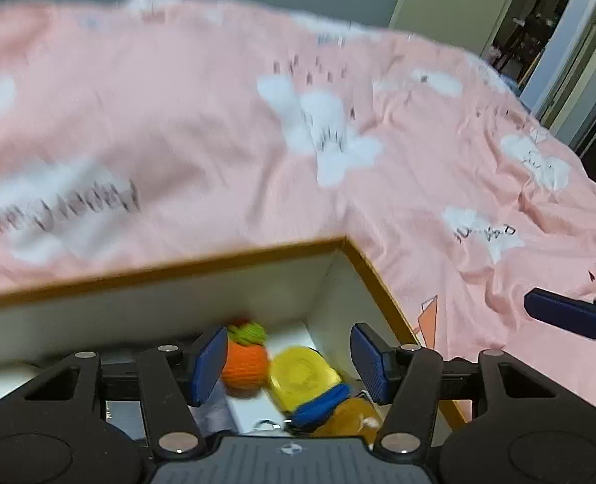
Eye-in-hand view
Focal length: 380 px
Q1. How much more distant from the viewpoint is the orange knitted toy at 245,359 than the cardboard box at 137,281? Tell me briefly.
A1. 5.0 centimetres farther.

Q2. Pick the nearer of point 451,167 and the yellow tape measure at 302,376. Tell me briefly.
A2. Looks like the yellow tape measure at 302,376.

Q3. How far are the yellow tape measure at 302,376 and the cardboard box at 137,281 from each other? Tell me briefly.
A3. About 13.0 centimetres, straight-line.

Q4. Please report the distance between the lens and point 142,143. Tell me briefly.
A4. Estimated at 30.5 centimetres.

